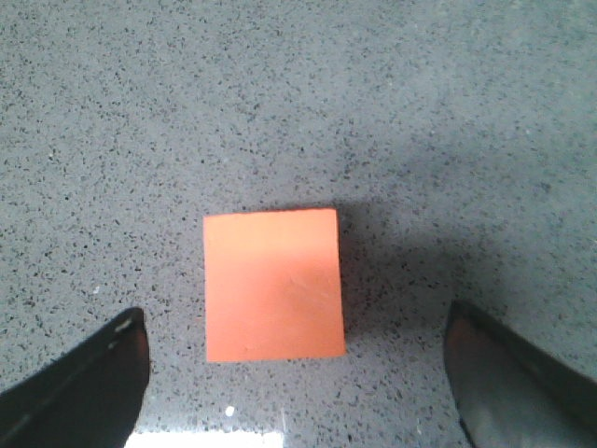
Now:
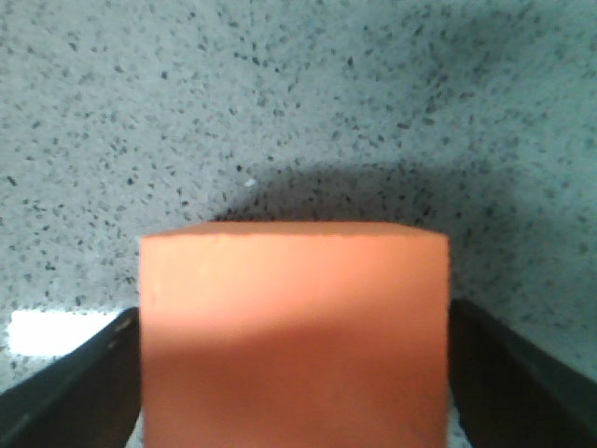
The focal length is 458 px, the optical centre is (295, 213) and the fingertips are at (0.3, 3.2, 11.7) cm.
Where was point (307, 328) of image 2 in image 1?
[277, 253]
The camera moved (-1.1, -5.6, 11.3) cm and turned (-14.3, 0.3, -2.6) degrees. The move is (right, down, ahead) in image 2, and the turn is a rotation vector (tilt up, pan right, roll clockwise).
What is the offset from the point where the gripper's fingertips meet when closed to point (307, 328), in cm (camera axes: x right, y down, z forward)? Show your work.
In image 1: (277, 253)
Lens distortion: small
Corrected for the turn = (277, 253) rotated by (14.3, -0.3, 2.6) degrees = (275, 137)
Parallax in y = 137 − 328 = -191 px
Pixels from centre = 137 − 213 = -76 px
Depth = (focal length × move down − pixels from centre × move ahead) / parallax = (458 × (-5.6) − (-76) × 11.3) / (-191) = (-2564.8 − (-858.8)) / (-191) = -1706 / (-191) = 8.9 cm
Right of the camera = (x − centre x) × depth / focal length = (307 − 295) × 8.9 / 458 = 0.2 cm
Down from the camera = (y − centre y) × depth / focal length = (328 − 213) × 8.9 / 458 = 2.2 cm
From the fingertips = (right, down, depth) − fingertips = (0.2, 2.2, 8.9) − (0.3, 3.2, 11.7) = (-0.1, -1.0, -2.8) cm
Would the fingertips close on that exact spot? no
